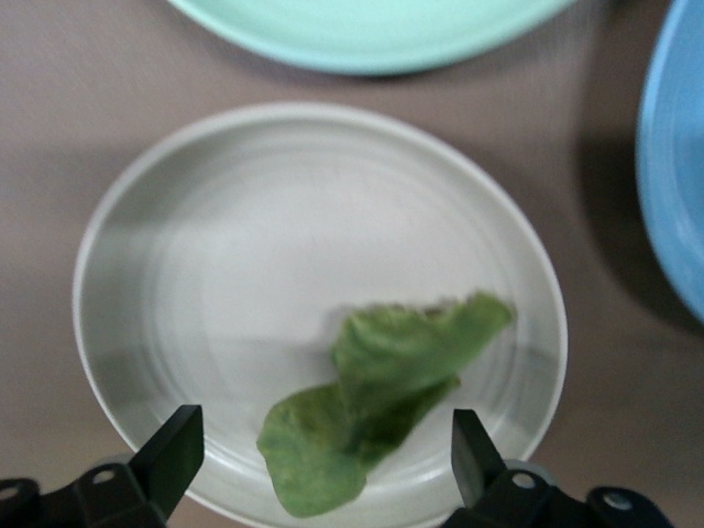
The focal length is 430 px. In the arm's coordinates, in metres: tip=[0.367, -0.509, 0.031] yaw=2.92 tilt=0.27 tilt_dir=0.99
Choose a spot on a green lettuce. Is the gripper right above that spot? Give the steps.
Green lettuce: pixel (380, 397)
Going straight down, the gripper lands at: (333, 406)
Offset right in the picture ~ 0.020 m
Offset up in the picture ~ 0.009 m
Picture right, in the arm's axes = (cos(yaw), sin(yaw)) = (cos(2.92), sin(2.92)) = (-0.976, 0.220)
Picture up, in the arm's axes = (-sin(yaw), cos(yaw)) = (-0.220, -0.976)
Move = offset right * picture right + offset up * picture up = 0.020 * (-0.976, 0.220) + 0.009 * (-0.220, -0.976) = (-0.021, -0.004) m
Goal = tip + move = (0.367, -0.509) + (-0.021, -0.004) = (0.346, -0.513) m
Length of the move = sqrt((-0.021)**2 + (-0.004)**2) = 0.021 m
Lined up (within 0.02 m)? 0.021 >= 0.02, so no
